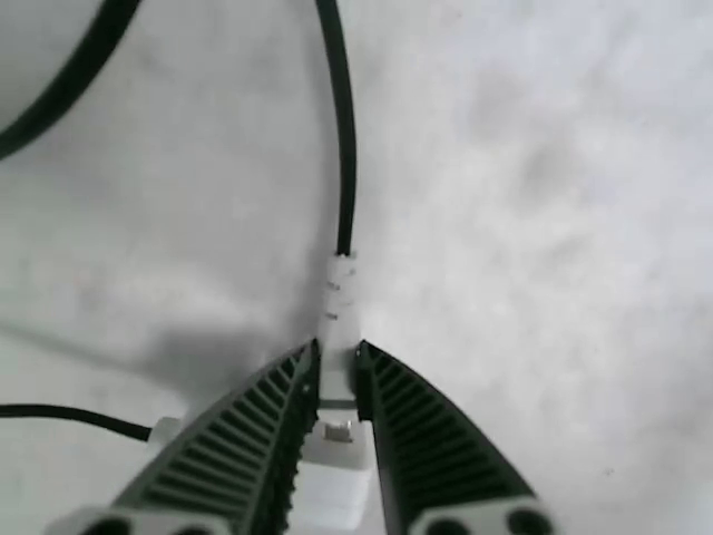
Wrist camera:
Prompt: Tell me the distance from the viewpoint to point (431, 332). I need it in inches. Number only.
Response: 5.0

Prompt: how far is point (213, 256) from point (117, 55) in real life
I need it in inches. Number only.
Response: 1.9

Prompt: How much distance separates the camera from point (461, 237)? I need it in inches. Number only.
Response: 4.5

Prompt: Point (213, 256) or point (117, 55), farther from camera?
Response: point (213, 256)

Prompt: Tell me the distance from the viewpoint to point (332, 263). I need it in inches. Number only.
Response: 4.8

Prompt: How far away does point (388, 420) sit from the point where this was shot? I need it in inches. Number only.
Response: 4.1

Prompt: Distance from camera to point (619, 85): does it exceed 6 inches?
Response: no

